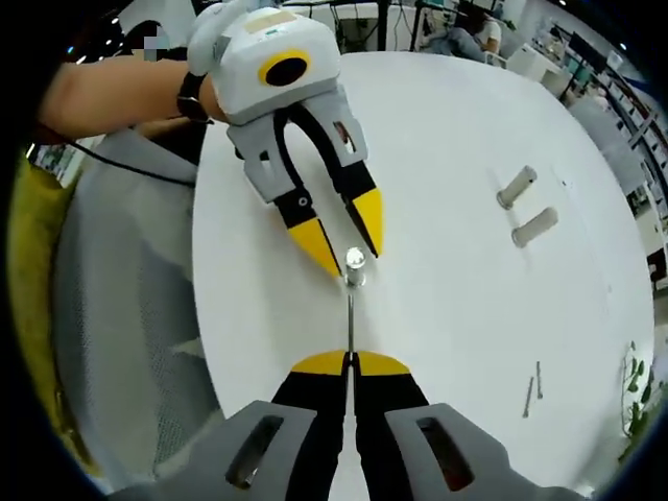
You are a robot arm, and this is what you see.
- the spot at pixel (464,228) camera depth (cm): 21.0
- the spot at pixel (338,173) vs the spot at pixel (242,318) farther: spot at pixel (242,318)
- estimated depth of the spot at pixel (476,292) (cm): 18.7
- the spot at pixel (325,86) distance to camera (cm): 11.1
- farther from viewpoint the spot at pixel (296,312) vs the spot at pixel (497,204): spot at pixel (497,204)
